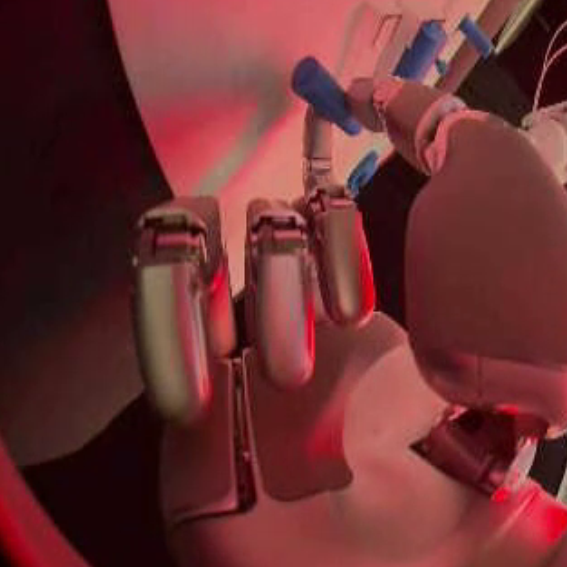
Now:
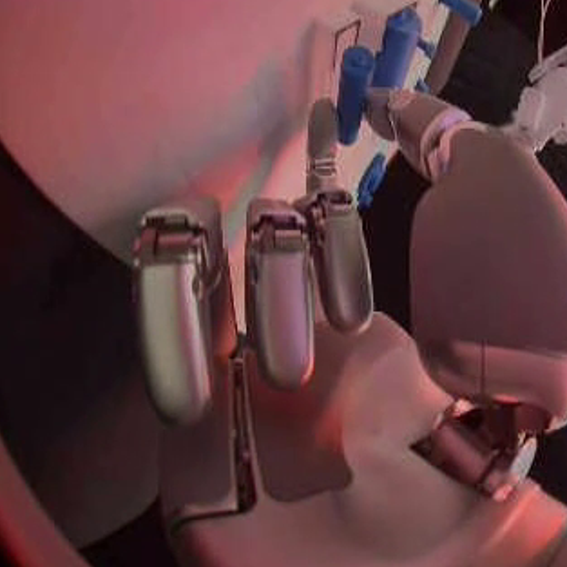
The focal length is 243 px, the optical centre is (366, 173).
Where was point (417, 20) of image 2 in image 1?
[443, 34]
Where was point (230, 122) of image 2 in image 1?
[280, 56]
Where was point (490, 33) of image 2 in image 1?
[489, 77]
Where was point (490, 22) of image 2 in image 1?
[491, 67]
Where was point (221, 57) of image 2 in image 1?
out of view
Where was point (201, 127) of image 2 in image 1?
[258, 48]
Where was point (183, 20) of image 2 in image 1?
out of view
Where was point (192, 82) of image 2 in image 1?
[267, 3]
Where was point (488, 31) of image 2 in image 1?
[488, 75]
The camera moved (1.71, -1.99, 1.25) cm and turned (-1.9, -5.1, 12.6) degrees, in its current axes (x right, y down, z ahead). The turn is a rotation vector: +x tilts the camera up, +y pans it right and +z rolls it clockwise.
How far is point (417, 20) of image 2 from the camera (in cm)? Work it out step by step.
In image 1: (443, 34)
Lens distortion: too large to triangulate
Estimated depth ~ 13.2 cm
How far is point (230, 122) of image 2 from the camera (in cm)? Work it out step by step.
In image 1: (280, 56)
Lens distortion: too large to triangulate
Estimated depth ~ 8.9 cm
